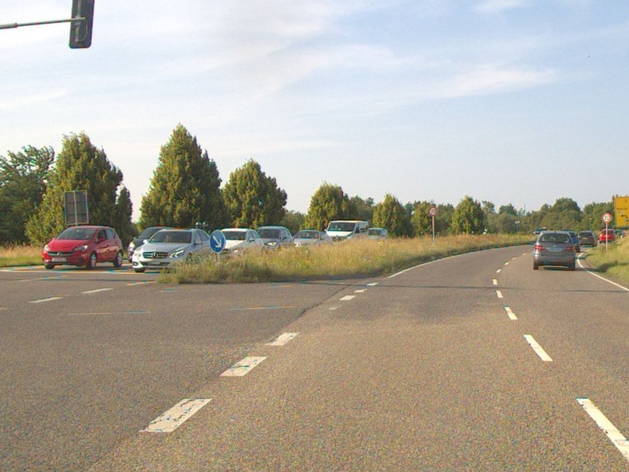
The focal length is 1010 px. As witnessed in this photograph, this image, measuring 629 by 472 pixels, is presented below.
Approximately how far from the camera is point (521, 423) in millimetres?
8051

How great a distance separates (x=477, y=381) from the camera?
10367 millimetres

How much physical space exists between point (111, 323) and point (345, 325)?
376cm

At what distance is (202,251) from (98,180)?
41.0 m

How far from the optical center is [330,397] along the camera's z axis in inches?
370

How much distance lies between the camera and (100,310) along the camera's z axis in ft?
63.6

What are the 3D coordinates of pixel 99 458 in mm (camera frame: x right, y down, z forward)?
(-1416, 1409, 6981)

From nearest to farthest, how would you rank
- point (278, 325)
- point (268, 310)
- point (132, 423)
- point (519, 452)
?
point (519, 452)
point (132, 423)
point (278, 325)
point (268, 310)

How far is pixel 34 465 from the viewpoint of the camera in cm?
681

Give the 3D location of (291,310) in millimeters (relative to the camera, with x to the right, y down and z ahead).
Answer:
(-438, 1353, 19585)

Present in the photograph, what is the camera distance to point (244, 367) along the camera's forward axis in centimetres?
1140

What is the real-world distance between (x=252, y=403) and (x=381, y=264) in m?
29.2

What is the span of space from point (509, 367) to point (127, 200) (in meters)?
60.0

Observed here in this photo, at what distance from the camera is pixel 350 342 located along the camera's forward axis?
1393 centimetres

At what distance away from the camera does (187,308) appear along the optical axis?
65.2ft

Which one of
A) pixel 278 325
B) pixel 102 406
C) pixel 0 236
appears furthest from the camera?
pixel 0 236

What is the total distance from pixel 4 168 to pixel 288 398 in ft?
250

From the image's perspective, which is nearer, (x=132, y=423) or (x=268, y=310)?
(x=132, y=423)

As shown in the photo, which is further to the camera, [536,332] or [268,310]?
[268,310]

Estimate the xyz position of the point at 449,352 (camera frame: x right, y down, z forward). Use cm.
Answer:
(170, 141, 1273)

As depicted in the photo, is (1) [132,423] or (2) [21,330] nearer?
(1) [132,423]

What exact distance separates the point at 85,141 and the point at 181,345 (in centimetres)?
5839

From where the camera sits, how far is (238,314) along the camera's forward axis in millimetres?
18597
